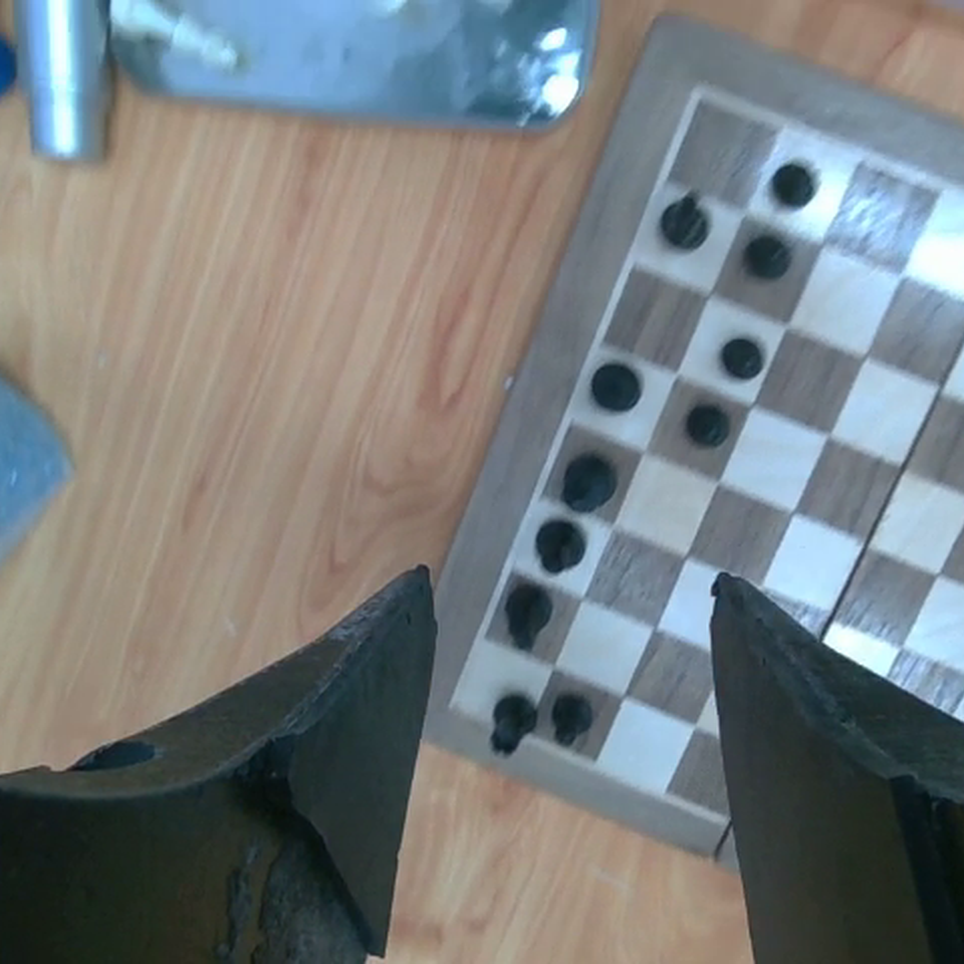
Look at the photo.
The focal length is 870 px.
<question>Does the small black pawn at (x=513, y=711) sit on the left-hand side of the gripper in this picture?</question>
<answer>Yes</answer>
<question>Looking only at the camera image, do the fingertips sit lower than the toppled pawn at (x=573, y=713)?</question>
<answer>No</answer>
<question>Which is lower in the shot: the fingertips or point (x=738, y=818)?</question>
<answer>Point (x=738, y=818)</answer>
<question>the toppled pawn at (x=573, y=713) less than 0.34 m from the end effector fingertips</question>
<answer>Yes</answer>
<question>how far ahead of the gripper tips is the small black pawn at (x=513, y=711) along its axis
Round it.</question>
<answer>7 cm</answer>
